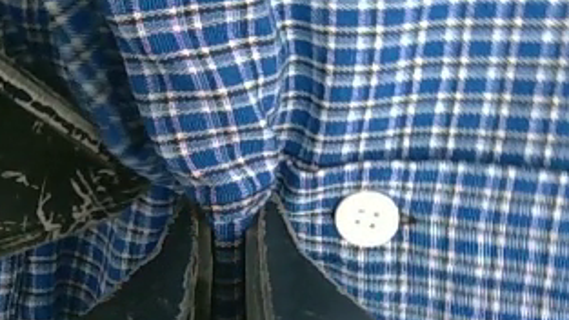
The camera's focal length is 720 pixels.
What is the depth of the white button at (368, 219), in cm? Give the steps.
Real size: about 1.3 cm
Edges: (335, 219), (399, 219)
Size in the image = 399 - 335 = 64 px
Depth = focal length * real size / size in the image = 720 * 1.3 / 64 = 14.6 cm
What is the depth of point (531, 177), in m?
0.141
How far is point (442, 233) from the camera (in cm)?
14.5
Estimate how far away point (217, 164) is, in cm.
12.7
